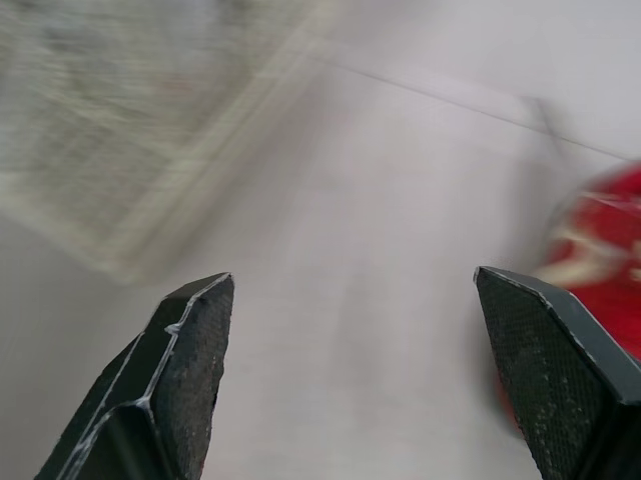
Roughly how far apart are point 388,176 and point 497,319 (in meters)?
0.154

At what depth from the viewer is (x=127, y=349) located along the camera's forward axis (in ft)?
0.211

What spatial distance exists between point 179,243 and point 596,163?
0.252 m

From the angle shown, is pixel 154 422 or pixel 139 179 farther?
pixel 139 179

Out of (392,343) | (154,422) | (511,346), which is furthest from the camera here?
(392,343)

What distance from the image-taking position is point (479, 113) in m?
0.257

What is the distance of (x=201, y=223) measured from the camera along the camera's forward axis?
0.697ft

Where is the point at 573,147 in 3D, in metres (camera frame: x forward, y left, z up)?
(0.246, -0.159, 0.061)

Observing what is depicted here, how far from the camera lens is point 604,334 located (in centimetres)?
6.5

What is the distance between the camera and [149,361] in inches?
2.45

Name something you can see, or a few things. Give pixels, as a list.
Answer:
- shoe (599, 249)

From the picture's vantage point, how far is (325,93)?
25.6 cm

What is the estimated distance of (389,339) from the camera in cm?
19.3

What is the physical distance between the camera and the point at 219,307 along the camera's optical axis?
3.52 inches

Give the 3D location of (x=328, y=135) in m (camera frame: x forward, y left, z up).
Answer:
(0.243, -0.004, 0.067)

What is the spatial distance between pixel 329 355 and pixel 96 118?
0.199 meters

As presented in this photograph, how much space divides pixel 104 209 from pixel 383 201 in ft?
0.505

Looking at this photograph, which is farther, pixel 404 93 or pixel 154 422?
pixel 404 93
